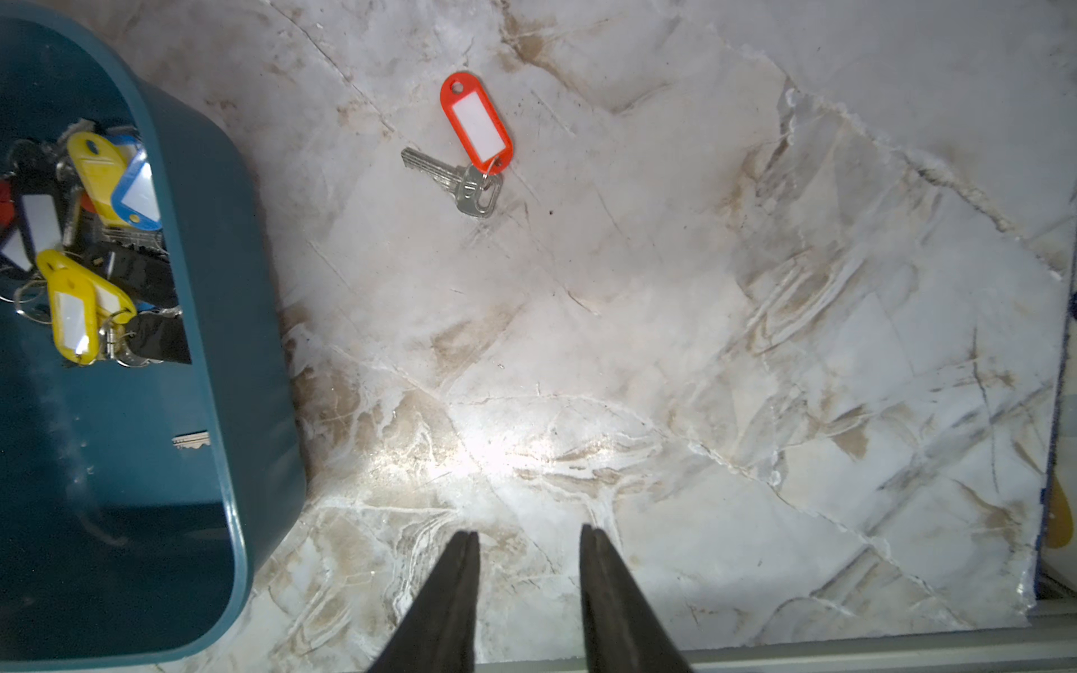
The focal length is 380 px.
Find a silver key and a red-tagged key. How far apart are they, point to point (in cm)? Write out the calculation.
Silver key: at (461, 180), depth ≈ 19.6 cm
Red-tagged key: at (465, 101), depth ≈ 18.8 cm
Difference in the image plane ≈ 3.4 cm
Depth difference = 19.6 − 18.8 = 0.8 cm
Total distance = √(difference in the image plane² + depth difference²) = √(3.4² + 0.8²) = 3.5 cm
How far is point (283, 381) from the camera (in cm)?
20.2
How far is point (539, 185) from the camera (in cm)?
19.6
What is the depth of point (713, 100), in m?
0.188
